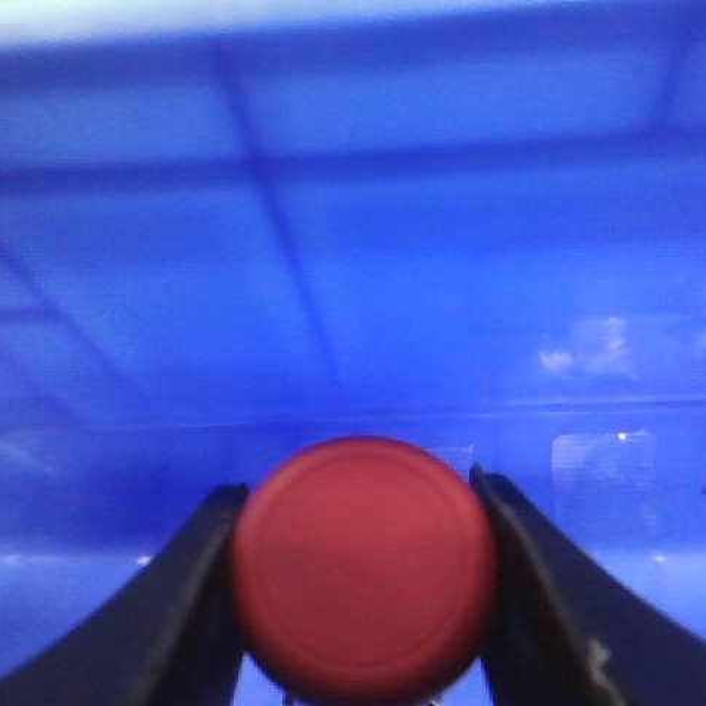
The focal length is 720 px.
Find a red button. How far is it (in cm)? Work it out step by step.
Position in the image: (365, 558)
Endpoints: (233, 571), (496, 571)
Size in pixels = 496 - 233 = 263 px
True size ≈ 3.4 cm
Depth = focal length * true size / size in pixels = 720 * 3.4 / 263 = 9.3 cm
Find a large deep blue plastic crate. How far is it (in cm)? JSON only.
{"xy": [508, 236], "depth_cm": 15.7}
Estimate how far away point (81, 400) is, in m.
0.237
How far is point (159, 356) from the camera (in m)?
0.210
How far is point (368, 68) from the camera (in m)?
0.120
